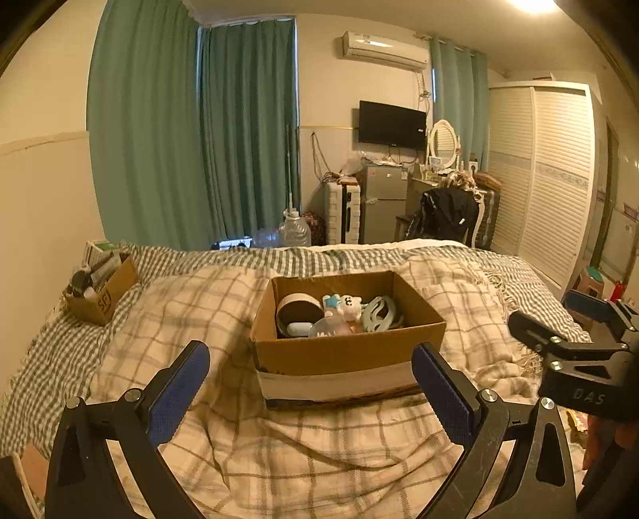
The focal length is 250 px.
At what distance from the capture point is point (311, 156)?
2.187 m

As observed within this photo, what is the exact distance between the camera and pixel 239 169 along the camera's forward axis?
220.5 centimetres

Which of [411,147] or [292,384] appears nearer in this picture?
[292,384]

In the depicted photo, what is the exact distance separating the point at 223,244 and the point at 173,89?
155.0 cm

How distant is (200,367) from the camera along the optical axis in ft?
0.318

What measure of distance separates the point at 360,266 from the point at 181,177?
1648mm

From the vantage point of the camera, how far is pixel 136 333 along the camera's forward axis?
349mm

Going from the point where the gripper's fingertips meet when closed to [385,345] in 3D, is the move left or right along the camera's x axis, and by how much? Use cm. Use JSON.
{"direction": "right", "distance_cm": 7.7}

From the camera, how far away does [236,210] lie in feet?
7.786

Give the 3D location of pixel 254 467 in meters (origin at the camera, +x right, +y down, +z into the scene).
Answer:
(-0.064, 0.221, 0.210)

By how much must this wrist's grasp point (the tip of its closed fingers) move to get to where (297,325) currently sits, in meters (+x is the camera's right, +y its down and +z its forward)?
(-0.020, 0.049, 0.261)

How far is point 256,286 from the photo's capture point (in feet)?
1.639

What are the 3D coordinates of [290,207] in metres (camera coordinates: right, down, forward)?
(-0.195, -0.655, 2.409)

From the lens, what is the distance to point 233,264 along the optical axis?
0.560 meters

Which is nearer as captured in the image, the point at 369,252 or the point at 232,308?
the point at 232,308

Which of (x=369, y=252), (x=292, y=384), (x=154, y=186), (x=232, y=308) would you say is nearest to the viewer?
(x=292, y=384)

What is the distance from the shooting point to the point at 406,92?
6.163ft

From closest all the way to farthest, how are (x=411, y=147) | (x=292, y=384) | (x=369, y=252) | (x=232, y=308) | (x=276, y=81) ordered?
(x=292, y=384), (x=232, y=308), (x=369, y=252), (x=276, y=81), (x=411, y=147)

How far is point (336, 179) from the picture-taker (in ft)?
6.770

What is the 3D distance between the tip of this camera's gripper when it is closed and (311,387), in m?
0.147

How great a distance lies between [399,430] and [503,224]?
2861 mm

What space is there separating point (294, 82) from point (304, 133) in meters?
0.545

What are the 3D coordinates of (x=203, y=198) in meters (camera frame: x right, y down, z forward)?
(-1.010, -0.707, 2.108)

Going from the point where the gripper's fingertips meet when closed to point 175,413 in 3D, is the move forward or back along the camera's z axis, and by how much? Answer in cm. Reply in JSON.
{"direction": "back", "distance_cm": 6.0}

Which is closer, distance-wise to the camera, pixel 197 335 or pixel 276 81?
pixel 197 335

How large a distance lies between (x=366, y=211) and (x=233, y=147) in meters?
1.413

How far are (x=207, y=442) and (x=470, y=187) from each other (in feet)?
5.887
